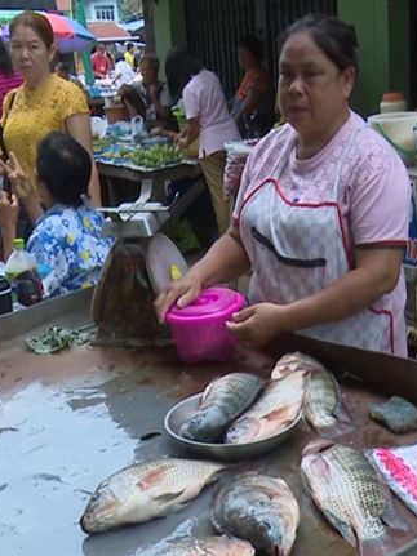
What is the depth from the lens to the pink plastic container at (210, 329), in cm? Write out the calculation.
Opposite edges: (171, 308), (243, 308)
Actual size parallel to the image plane ≈ 19.6 cm
Size in the image = 243 - 171 = 72 px
Focal length ≈ 850 px
Depth = focal length · actual size / size in the image = 850 · 19.6 / 72 = 231.4 cm
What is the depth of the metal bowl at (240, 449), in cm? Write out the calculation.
Opposite edges: (166, 413), (285, 441)
Actual size parallel to the image plane ≈ 26.0 cm
Size in the image = √((285 - 166)² + (441 - 413)²) = 122 px
Depth = focal length · actual size / size in the image = 850 · 26.0 / 122 = 181.1 cm
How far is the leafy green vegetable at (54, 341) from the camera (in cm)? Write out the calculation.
Opposite edges: (28, 350), (90, 330)
Actual size parallel to the image plane ≈ 20.1 cm
Size in the image = √((90 - 28)² + (350 - 330)²) = 65 px
Depth = focal length · actual size / size in the image = 850 · 20.1 / 65 = 262.8 cm
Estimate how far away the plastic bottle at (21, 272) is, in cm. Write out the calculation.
Opposite edges: (13, 239), (33, 304)
Actual size parallel to the image plane ≈ 24.9 cm
Size in the image = √((33 - 13)² + (304 - 239)²) = 68 px
Depth = focal length · actual size / size in the image = 850 · 24.9 / 68 = 311.2 cm
